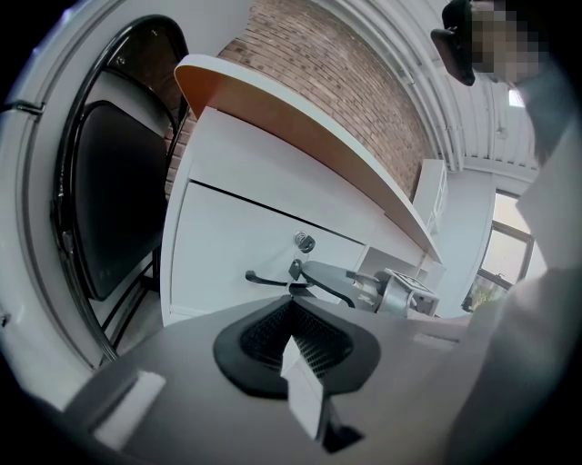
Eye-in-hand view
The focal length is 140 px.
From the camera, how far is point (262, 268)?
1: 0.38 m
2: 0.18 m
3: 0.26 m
2
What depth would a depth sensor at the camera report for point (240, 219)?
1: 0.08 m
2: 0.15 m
2
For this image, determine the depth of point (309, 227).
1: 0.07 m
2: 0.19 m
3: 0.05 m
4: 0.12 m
2
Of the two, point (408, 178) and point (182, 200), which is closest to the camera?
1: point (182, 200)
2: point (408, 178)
1
